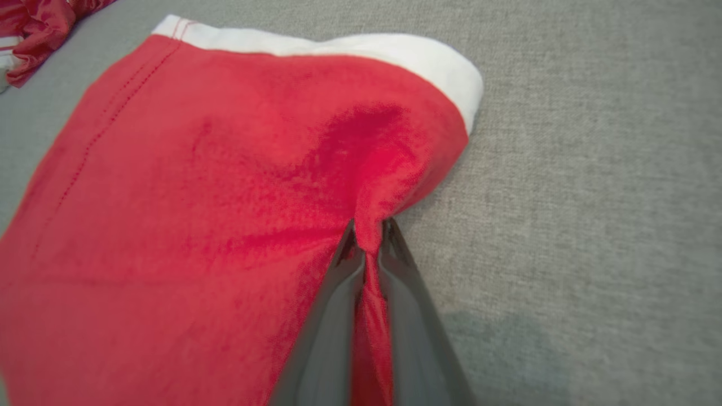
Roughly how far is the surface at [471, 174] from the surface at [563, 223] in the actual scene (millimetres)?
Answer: 32 mm
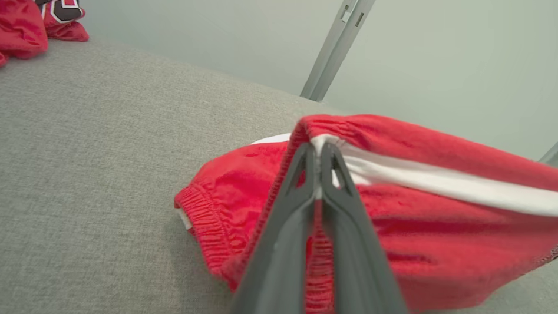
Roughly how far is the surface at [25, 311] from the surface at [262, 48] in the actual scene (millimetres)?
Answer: 654 mm
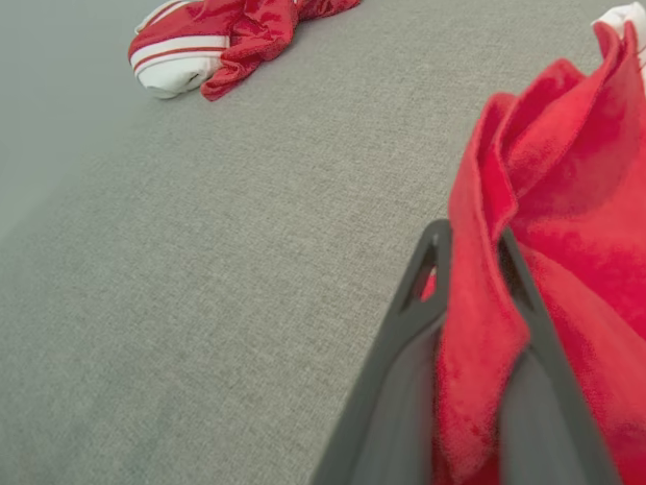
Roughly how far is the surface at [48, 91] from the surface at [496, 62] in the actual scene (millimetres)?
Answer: 788 mm
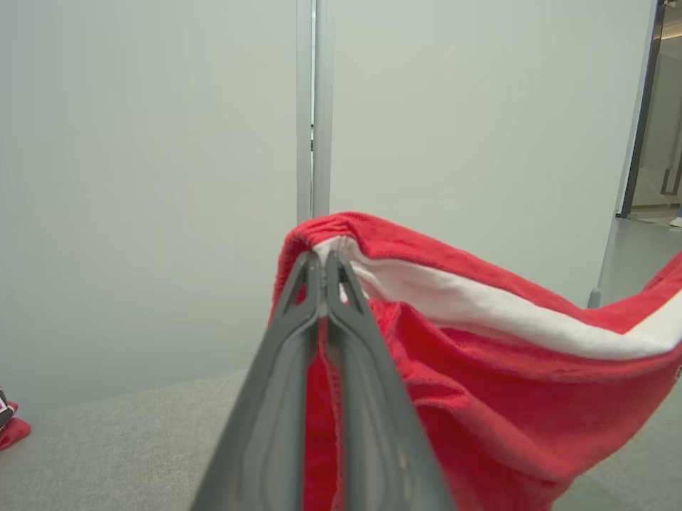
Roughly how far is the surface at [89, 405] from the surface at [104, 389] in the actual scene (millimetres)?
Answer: 312 mm
